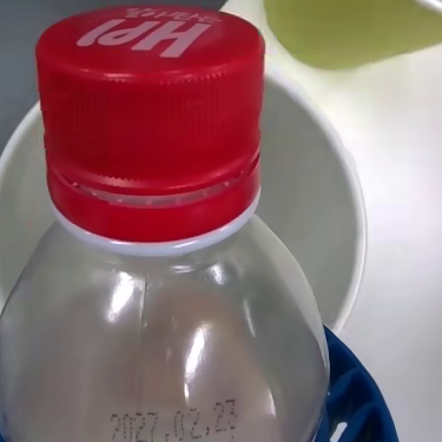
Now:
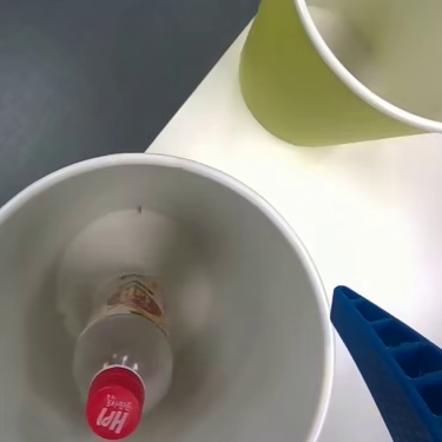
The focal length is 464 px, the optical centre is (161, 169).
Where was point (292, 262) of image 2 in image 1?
[325, 158]
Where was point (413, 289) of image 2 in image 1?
[430, 217]
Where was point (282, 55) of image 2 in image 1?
out of view
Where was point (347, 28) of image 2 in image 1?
out of view
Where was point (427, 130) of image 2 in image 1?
out of view
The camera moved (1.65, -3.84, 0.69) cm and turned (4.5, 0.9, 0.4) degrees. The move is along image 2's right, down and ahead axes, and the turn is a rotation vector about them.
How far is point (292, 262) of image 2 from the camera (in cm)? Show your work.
Match in image 1: (325, 158)
Lens distortion: small
Without the rotation = (325, 158) rotated by (-4.5, -0.9, -0.4) degrees = (317, 193)
Shift in y = 193 - 262 = -69 px
Pixels from centre = 193 - 169 = 24 px
Depth = (focal length × move down - pixels from centre × move ahead) / shift = (464 × (-3.84) - 24 × 0.69) / (-69) = (-1781.76 - 16.56) / (-69) = -1798.32 / (-69) = 26.1 cm
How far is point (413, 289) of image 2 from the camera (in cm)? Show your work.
Match in image 1: (430, 217)
Lens distortion: small
Without the rotation = (430, 217) rotated by (-4.5, -0.9, -0.4) degrees = (424, 252)
Shift in y = 252 - 289 = -37 px
Pixels from centre = 252 - 169 = 83 px
Depth = (focal length × move down - pixels from centre × move ahead) / shift = (464 × (-3.84) - 83 × 0.69) / (-37) = (-1781.76 - 57.27) / (-37) = -1839.03 / (-37) = 49.7 cm
